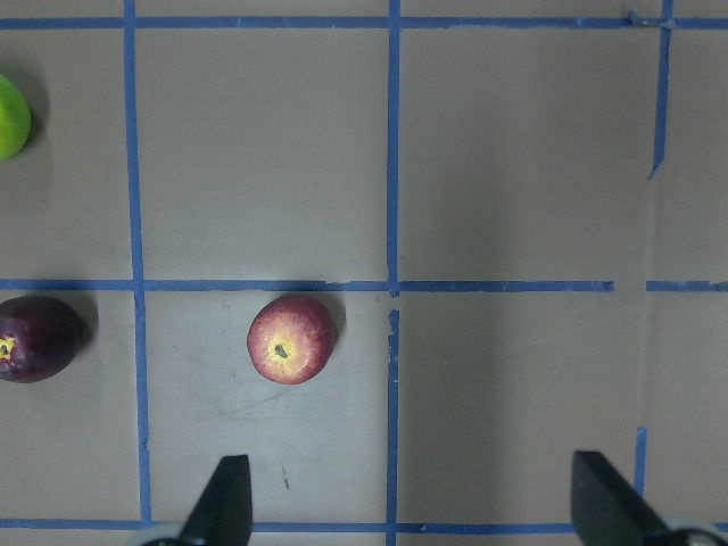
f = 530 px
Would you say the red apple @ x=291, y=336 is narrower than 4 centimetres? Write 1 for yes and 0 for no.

0

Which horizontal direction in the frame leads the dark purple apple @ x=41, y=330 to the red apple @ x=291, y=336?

right

